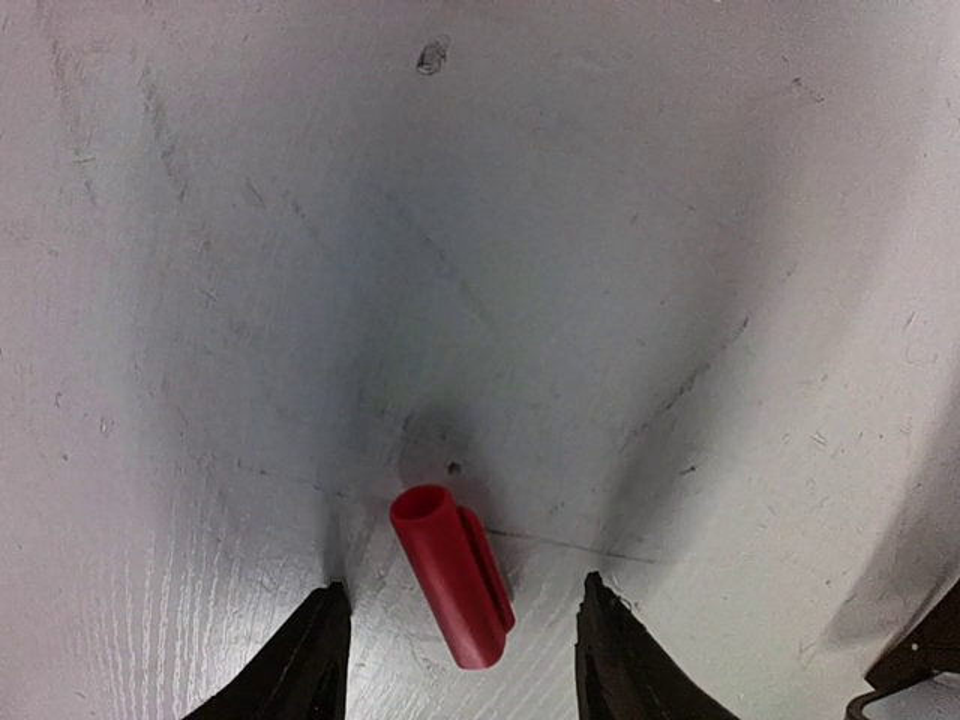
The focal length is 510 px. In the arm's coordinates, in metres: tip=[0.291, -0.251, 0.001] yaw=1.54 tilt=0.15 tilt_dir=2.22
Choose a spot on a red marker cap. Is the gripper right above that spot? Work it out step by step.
Red marker cap: pixel (450, 570)
Where the gripper would land: (469, 609)
Gap right in the image ≈ -0.004 m
Gap up in the image ≈ 0.016 m
Image right, in the arm's axes = (cos(yaw), sin(yaw)) = (cos(1.54), sin(1.54)) = (0.031, 1.000)
Image up, in the arm's axes = (-sin(yaw), cos(yaw)) = (-1.000, 0.031)
Move = gap right · image right + gap up · image up = -0.004 · (0.031, 1.000) + 0.016 · (-1.000, 0.031) = (-0.016, -0.004) m
Goal = tip + move = (0.291, -0.251) + (-0.016, -0.004) = (0.275, -0.255) m
Length of the move = √((-0.016)² + (-0.004)²) = 0.016 m
Lined up (within 0.02 m)? 0.016 < 0.02, so yes
